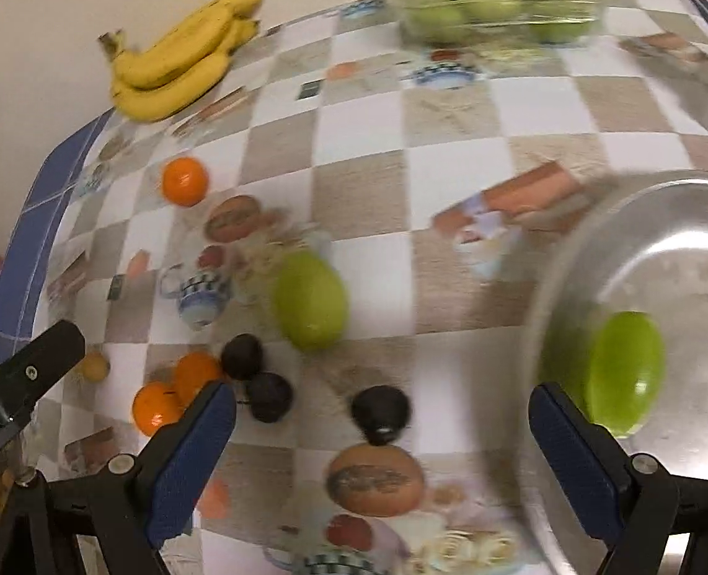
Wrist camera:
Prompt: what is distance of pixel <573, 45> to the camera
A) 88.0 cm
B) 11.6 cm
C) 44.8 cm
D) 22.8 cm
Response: D) 22.8 cm

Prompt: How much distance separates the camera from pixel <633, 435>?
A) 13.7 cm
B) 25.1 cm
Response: A) 13.7 cm

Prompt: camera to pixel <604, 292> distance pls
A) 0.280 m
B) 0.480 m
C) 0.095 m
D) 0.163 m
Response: D) 0.163 m

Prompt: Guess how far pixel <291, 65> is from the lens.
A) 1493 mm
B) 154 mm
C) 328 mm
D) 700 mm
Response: C) 328 mm

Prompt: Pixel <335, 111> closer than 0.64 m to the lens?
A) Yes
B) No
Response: A) Yes

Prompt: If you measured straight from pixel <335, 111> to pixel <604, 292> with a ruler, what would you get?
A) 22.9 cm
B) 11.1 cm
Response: A) 22.9 cm

